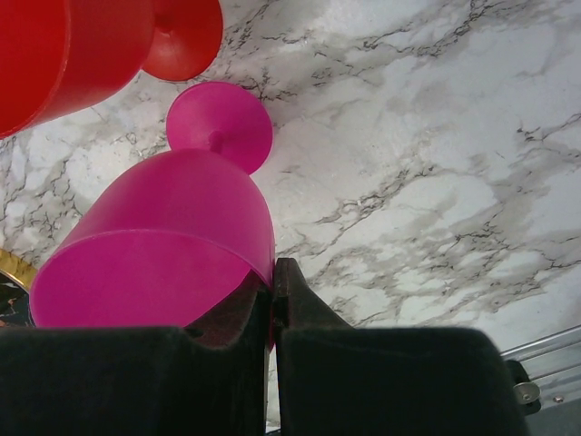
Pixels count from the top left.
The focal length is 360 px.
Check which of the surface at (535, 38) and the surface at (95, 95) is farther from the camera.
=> the surface at (535, 38)
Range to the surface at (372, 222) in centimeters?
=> about 29.2cm
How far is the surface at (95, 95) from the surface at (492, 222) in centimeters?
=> about 28.5cm
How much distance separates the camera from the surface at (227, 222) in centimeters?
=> about 12.0cm
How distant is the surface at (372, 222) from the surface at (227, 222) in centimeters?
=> about 19.4cm
